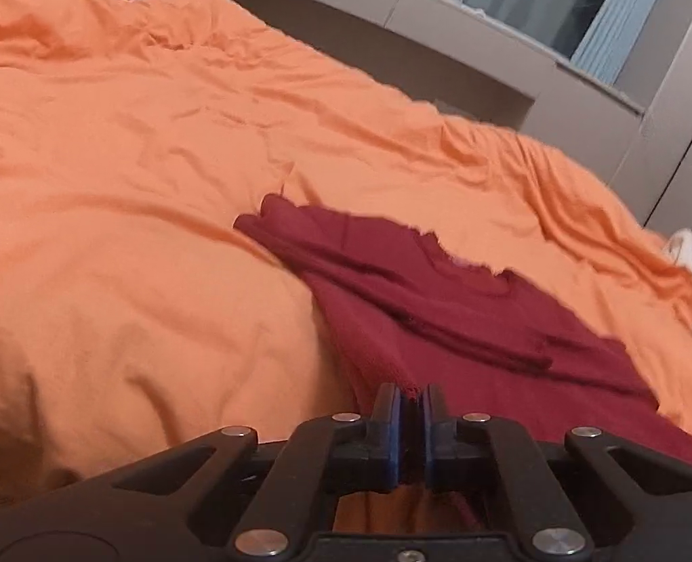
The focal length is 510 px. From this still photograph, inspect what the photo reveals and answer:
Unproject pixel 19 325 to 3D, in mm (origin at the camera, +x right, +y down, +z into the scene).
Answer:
(-149, 20, 194)

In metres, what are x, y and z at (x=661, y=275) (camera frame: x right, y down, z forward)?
(0.707, -0.010, 0.985)

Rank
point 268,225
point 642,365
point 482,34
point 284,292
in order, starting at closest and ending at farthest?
point 284,292, point 268,225, point 642,365, point 482,34

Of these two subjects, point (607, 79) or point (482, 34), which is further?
point (607, 79)

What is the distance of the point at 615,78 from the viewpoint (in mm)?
2153

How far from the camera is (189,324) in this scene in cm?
25.6

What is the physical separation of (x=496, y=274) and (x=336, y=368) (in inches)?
17.76

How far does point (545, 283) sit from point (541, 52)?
1446 mm

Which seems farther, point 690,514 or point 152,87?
point 152,87

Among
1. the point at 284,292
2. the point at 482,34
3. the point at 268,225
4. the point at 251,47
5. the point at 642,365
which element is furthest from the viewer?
the point at 482,34

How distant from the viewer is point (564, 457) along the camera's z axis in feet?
0.297

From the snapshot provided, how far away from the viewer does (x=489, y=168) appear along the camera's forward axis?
1.076 metres

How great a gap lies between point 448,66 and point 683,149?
1.136 m

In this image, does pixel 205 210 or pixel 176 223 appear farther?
pixel 205 210

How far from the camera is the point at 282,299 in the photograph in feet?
1.096

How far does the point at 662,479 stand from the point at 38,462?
220 mm

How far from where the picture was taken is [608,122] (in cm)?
186.0

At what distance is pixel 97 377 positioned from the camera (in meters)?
0.203

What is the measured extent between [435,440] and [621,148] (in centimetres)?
222.1

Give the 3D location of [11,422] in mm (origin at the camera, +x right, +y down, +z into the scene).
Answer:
(-144, 59, 175)

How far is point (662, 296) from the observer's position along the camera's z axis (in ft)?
3.165

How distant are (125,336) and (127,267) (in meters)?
0.053

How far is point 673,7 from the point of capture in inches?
69.13
